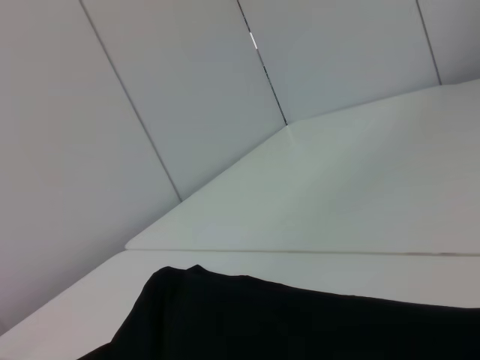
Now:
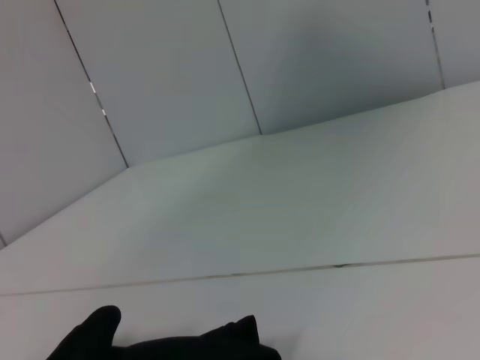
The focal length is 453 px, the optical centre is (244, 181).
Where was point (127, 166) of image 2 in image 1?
[286, 124]
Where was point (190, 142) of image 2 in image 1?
[354, 95]
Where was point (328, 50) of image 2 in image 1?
out of view
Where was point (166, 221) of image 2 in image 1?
[339, 184]
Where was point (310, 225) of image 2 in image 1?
out of view
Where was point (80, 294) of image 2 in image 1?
[261, 255]
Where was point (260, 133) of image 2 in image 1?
[440, 83]
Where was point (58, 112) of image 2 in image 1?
[223, 68]
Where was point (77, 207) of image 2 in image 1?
[241, 163]
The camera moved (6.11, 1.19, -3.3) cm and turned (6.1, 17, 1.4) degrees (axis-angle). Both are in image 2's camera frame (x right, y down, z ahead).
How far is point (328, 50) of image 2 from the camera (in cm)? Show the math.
Same point in image 1: out of view, so can't triangulate
Estimated depth ≈ 89.7 cm
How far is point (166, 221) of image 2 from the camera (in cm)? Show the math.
Same point in image 1: (339, 184)
Lens distortion: small
Without the rotation = (339, 184) rotated by (-6.1, -17, -1.4) degrees = (204, 232)
Shift in x = 204 - 166 = 38 px
Pixels from centre = 204 - 244 = -40 px
Depth = (focal length · move right - pixels from centre · move ahead) / shift = (453 · 6.11 - (-40) · (-3.3)) / 38 = (2767.83 - 132) / 38 = 2635.83 / 38 = 69.4 cm
